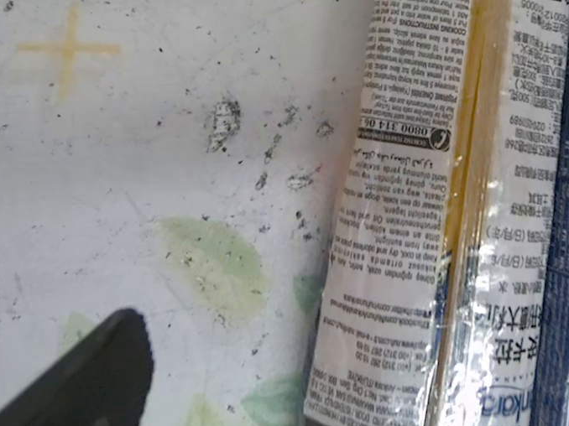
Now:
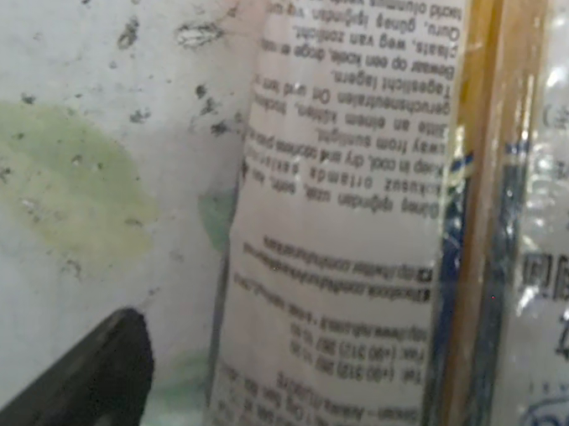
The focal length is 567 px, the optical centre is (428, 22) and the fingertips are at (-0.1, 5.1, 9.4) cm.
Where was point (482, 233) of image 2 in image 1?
[456, 293]
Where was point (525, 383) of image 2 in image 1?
[478, 375]
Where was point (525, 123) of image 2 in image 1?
[478, 235]
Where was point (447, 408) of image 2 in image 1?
[438, 388]
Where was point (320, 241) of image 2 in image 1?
[374, 295]
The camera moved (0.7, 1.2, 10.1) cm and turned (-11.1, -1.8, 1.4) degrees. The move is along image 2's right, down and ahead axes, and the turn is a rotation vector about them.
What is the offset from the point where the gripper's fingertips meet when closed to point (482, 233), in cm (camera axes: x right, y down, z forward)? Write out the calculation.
Same point in image 1: (456, 293)
Lens distortion: small, but non-square pixels can throw off triangulation
Depth ≈ 9.0 cm
Right of the camera ≈ 0.9 cm
Down from the camera ≈ 3.1 cm
Offset = (right, down, depth) − fingertips = (0.9, 3.1, 9.0) − (-0.1, 5.1, 9.4) = (1.0, -2.0, -0.4) cm
Is that point where the fingertips would close? no
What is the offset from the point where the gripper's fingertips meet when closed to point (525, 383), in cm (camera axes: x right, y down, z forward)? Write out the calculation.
Same point in image 1: (478, 375)
Lens distortion: small, but non-square pixels can throw off triangulation
Depth ≈ 9.1 cm
Right of the camera ≈ 1.6 cm
Down from the camera ≈ 5.5 cm
Offset = (right, down, depth) − fingertips = (1.6, 5.5, 9.1) − (-0.1, 5.1, 9.4) = (1.7, 0.4, -0.3) cm
Is that point where the fingertips would close? yes
